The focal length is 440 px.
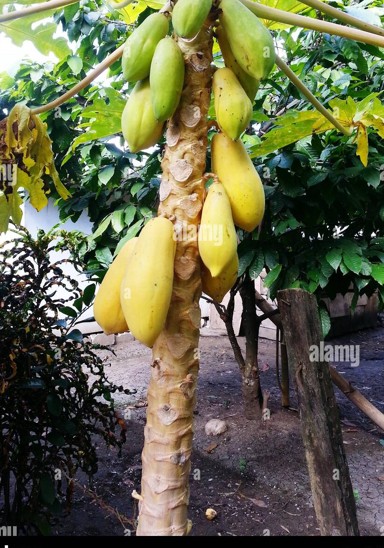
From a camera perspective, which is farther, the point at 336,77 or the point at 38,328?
the point at 336,77

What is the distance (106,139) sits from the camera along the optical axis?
2.76 m

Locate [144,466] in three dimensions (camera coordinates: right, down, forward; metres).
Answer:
(-0.12, 0.47, 1.09)

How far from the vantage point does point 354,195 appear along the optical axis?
8.01 feet

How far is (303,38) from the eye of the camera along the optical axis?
2.95 meters

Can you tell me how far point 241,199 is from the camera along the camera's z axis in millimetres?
1013

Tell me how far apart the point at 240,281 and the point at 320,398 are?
183cm

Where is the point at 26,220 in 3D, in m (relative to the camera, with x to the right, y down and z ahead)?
(-2.12, -0.68, 5.60)

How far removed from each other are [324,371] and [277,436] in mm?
2117

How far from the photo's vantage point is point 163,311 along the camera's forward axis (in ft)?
3.07

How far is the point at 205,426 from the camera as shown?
3.64 m

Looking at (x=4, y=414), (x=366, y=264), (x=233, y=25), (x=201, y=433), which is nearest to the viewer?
(x=233, y=25)

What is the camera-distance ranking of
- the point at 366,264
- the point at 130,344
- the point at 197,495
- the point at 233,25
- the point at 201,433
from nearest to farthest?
the point at 233,25
the point at 366,264
the point at 197,495
the point at 201,433
the point at 130,344

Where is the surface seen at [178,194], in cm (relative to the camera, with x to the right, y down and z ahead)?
(-3, -19, 106)

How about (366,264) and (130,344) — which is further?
(130,344)

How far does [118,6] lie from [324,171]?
150 centimetres

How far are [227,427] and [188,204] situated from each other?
9.72 feet

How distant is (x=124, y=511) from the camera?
2.59m

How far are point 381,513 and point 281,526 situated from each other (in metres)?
0.65

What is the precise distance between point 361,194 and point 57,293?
14.4ft

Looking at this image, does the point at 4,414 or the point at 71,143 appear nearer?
the point at 4,414

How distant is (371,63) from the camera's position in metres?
2.71
